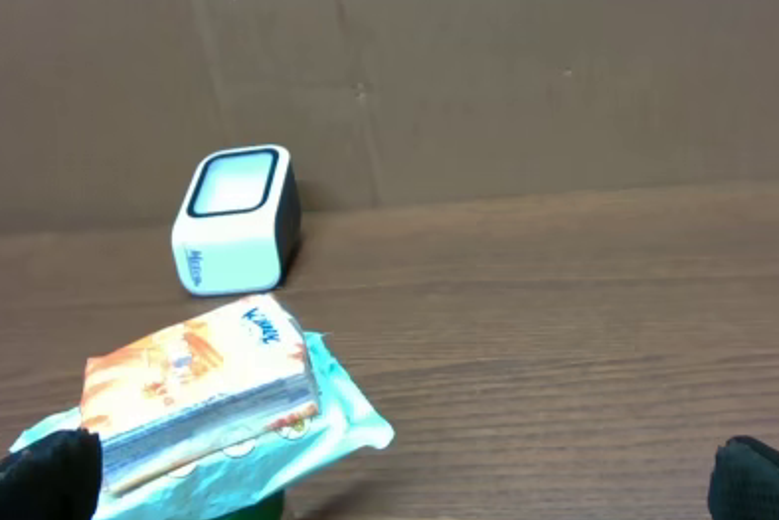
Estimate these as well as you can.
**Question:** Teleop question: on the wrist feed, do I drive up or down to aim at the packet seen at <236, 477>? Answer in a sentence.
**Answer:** Move down in the image.

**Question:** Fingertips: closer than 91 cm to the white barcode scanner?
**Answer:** Yes.

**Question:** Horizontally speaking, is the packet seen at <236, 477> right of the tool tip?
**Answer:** No.

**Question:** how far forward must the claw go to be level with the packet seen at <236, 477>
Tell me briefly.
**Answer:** Still 9 cm.

